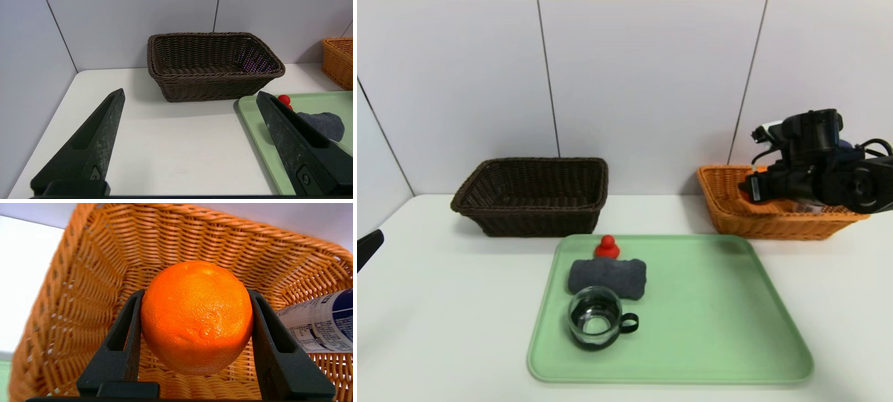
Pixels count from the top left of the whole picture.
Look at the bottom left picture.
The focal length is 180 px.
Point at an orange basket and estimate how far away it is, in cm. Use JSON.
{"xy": [82, 294], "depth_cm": 15.3}
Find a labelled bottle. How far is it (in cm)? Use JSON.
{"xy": [320, 318], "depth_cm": 13.9}
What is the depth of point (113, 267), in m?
0.197
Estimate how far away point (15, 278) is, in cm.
20.4
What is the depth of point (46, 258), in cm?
21.8
